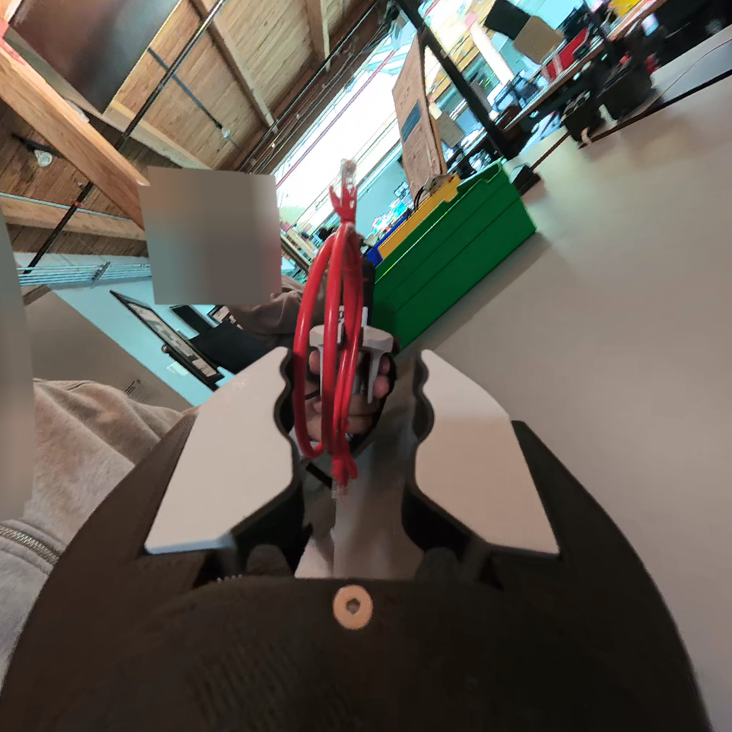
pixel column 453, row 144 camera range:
350.7cm
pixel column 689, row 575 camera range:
11.5cm
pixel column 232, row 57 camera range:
357.2cm
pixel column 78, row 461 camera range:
30.2cm
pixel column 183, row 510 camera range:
6.6cm
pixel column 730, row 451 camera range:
13.3cm
